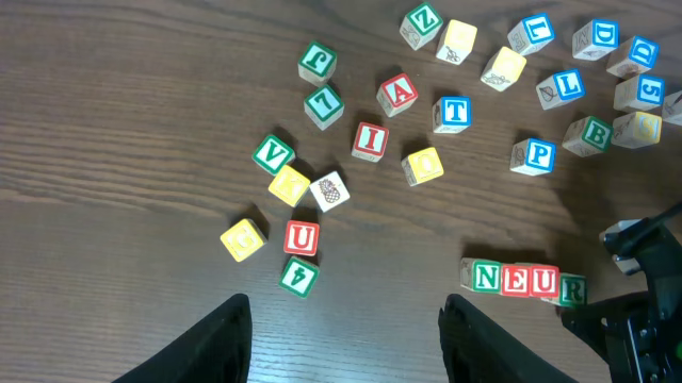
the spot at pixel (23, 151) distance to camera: 344 millimeters
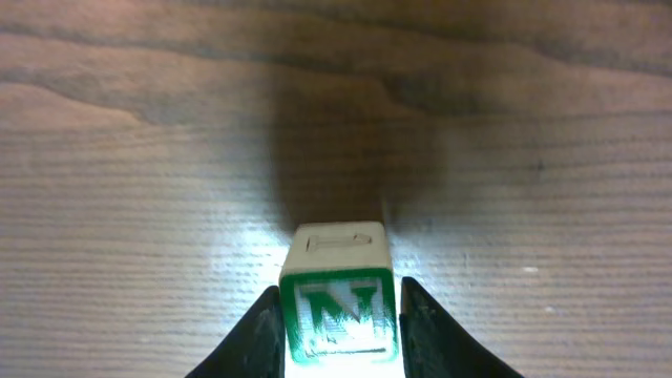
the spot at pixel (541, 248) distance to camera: 114 millimeters
